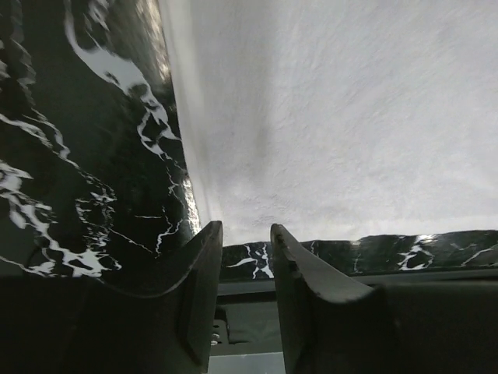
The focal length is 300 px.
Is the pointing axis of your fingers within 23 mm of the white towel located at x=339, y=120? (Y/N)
N
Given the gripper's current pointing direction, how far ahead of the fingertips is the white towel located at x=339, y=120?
0.044 m
